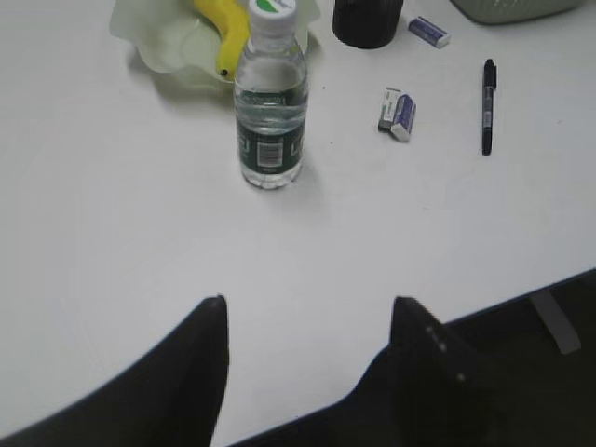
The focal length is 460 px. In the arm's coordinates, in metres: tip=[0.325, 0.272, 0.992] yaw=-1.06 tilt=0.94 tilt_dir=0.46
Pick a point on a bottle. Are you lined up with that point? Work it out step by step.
Bottle: at (270, 98)
Going straight down, the gripper lands at: (277, 439)
Offset right in the image ≈ -0.017 m
Offset up in the image ≈ 0.209 m
Image right, in the arm's axes = (cos(yaw), sin(yaw)) = (cos(-1.06), sin(-1.06)) = (0.489, -0.872)
Image up, in the arm's axes = (-sin(yaw), cos(yaw)) = (0.872, 0.489)
Move = offset right × image right + offset up × image up = -0.017 × (0.489, -0.872) + 0.209 × (0.872, 0.489) = (0.174, 0.117) m
New position = tip + move = (0.325, 0.272) + (0.174, 0.117) = (0.499, 0.389) m
Distance to move = √(0.174² + 0.117²) = 0.210 m
Lined up (within 0.02 m)? 0.210 ≥ 0.02, so no
